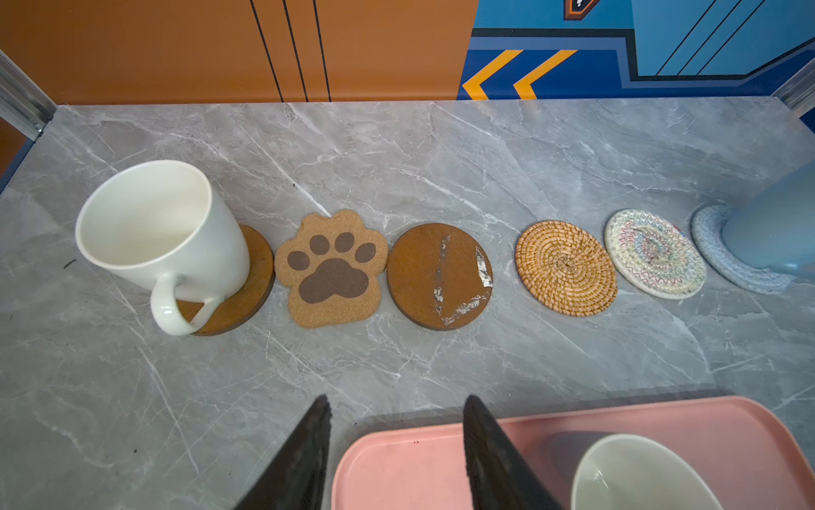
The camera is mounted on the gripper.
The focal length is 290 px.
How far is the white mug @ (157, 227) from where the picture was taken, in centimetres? 23.6 centimetres
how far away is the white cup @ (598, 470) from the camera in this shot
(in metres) 0.219 metres
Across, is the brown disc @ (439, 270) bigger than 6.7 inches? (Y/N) N
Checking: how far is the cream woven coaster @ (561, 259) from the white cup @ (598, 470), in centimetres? 17.8 centimetres
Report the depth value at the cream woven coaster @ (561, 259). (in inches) 12.4 inches
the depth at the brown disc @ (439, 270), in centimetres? 29.4 centimetres
